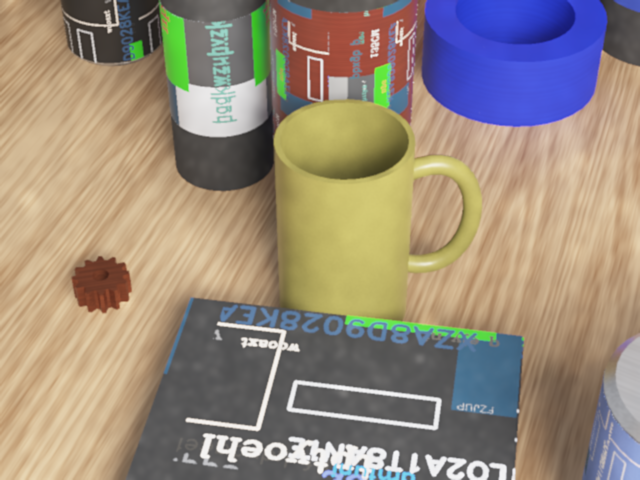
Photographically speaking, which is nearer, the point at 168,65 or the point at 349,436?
the point at 349,436

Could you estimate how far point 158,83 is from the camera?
32.74 inches

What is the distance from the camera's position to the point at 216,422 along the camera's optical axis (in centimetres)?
57.8

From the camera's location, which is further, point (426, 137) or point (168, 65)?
point (426, 137)

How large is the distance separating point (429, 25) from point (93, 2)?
0.21m

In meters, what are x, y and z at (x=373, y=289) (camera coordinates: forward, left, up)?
(0.625, -0.026, -0.024)

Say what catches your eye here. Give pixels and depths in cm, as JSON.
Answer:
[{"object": "gear", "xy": [102, 284], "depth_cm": 66.7}]

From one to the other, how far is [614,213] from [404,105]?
15.0 cm

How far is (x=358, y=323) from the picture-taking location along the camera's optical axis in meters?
0.62

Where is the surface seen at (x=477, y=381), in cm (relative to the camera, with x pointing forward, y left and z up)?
(59.6, -7.4, -6.7)

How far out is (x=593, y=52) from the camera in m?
0.78

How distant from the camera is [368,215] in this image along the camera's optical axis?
592 mm

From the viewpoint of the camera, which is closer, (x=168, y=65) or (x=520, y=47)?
(x=168, y=65)

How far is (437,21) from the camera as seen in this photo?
2.615 feet

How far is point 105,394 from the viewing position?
62.7cm

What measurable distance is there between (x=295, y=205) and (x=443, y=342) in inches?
3.89

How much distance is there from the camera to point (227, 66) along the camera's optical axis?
690 millimetres

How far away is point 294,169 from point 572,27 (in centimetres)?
28.5
